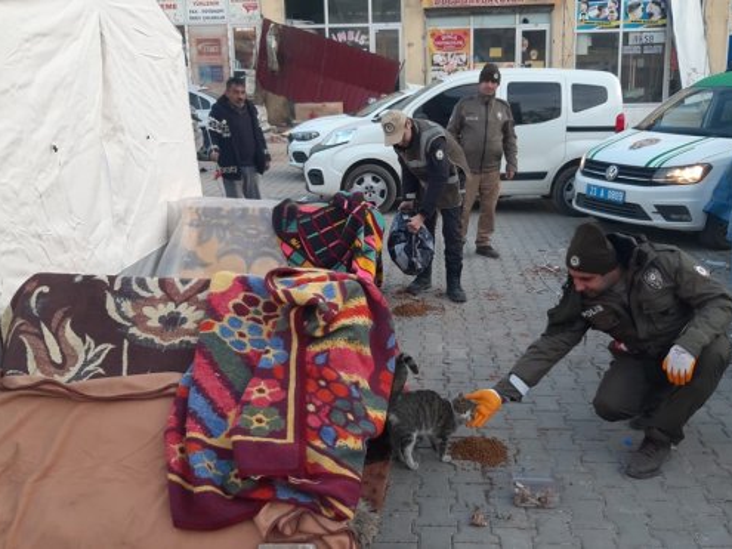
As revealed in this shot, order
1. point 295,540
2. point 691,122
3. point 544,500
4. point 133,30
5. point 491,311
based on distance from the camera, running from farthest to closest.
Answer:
point 691,122 > point 491,311 > point 133,30 > point 544,500 > point 295,540

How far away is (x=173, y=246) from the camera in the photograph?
587cm

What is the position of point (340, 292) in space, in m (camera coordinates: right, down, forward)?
(-0.11, 0.08, 3.49)

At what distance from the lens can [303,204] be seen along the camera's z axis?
533cm

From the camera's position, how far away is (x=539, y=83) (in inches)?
419

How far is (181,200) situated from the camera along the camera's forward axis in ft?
20.6

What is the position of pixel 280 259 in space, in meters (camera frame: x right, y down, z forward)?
(-0.56, -0.10, 5.34)

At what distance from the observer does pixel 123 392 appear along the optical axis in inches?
139

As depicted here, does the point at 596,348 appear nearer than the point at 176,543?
No

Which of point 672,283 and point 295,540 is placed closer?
point 295,540

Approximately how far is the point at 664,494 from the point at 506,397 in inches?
36.0

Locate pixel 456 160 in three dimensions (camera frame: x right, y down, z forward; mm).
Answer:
(789, -995, 6983)

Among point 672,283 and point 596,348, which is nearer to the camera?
point 672,283

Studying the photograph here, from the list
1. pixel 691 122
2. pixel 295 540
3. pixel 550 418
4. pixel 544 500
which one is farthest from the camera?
pixel 691 122

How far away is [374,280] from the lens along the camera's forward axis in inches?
200

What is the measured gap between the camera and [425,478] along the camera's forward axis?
4185 mm

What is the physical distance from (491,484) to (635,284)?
4.11ft

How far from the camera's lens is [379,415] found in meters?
3.42

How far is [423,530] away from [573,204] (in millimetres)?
7116

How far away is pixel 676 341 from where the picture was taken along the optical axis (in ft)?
12.8

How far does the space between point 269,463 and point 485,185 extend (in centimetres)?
566

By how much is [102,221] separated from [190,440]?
7.73 feet

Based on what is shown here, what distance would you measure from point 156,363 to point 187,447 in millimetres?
559
